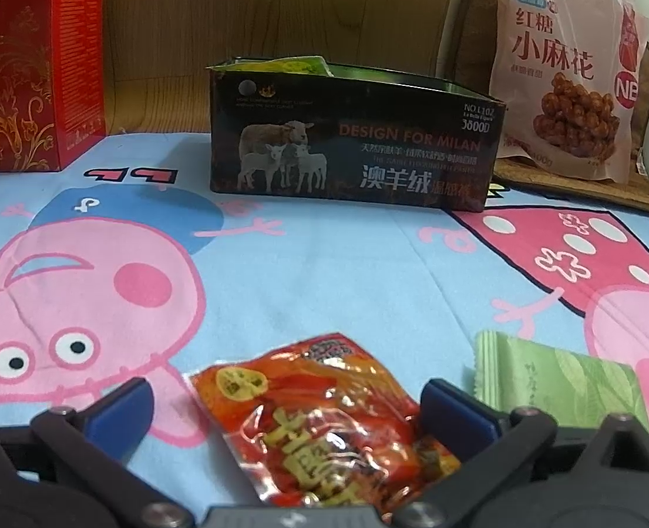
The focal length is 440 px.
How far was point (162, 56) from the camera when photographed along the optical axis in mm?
391

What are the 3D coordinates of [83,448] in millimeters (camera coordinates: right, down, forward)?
(-49, 38, 74)

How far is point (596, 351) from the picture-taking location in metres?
0.195

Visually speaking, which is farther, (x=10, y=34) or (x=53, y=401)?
(x=10, y=34)

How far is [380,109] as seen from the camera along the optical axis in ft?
0.886

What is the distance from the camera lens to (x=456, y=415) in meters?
0.111

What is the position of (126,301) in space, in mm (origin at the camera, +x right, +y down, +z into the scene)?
(-91, 17, 186)

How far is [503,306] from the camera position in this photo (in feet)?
0.718

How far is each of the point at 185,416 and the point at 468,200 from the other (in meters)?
0.250

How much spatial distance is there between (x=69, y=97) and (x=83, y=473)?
340mm

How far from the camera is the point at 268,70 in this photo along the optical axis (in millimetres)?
256

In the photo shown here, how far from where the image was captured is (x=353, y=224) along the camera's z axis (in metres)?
0.273

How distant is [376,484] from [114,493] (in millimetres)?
79

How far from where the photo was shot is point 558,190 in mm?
373

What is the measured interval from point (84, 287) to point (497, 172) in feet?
1.173

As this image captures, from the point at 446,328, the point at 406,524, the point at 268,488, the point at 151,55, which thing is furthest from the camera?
the point at 151,55

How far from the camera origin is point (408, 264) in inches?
9.49

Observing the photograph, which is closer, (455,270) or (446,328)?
(446,328)

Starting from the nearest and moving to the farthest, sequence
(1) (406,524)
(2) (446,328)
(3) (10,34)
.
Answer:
(1) (406,524) < (2) (446,328) < (3) (10,34)

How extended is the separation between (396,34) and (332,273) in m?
0.329

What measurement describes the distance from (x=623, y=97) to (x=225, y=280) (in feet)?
1.536

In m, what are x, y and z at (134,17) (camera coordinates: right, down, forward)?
(-0.186, -0.251, 0.360)

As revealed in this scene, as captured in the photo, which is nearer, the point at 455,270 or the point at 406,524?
the point at 406,524
